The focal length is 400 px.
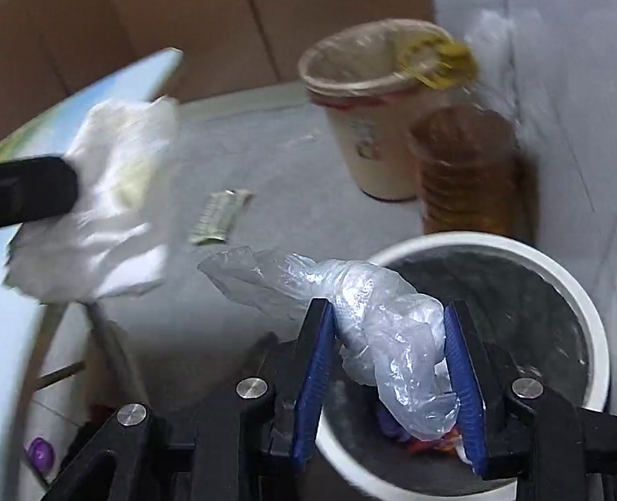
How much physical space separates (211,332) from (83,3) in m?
0.954

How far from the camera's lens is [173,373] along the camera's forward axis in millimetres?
691

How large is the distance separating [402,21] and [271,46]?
0.425 metres

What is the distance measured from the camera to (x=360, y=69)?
739mm

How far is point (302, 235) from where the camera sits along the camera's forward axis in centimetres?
79.8

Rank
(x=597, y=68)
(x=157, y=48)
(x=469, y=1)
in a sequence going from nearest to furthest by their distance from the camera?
(x=597, y=68), (x=469, y=1), (x=157, y=48)

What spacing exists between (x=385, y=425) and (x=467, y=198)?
320mm

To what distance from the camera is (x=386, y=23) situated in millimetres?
697

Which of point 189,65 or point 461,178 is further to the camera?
point 189,65

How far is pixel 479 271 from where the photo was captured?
35.7cm

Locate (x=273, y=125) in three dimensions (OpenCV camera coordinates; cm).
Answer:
(-10.5, -34.7, 110.4)

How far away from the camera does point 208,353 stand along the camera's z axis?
27.38 inches

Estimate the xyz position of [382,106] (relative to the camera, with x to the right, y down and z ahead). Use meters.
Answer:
(0.108, -0.217, 0.576)

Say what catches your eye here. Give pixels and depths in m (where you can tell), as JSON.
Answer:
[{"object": "white bin", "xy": [589, 306], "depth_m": 0.265}, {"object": "crumpled clear plastic bag", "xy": [379, 306]}, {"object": "small wrapper", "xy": [219, 218], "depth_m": 0.907}, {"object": "tissue", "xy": [111, 195], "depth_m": 0.109}]

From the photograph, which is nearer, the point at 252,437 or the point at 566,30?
the point at 252,437

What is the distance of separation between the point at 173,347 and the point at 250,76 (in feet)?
2.494

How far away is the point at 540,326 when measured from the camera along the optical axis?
33.8cm

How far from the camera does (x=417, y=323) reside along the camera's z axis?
0.362 ft
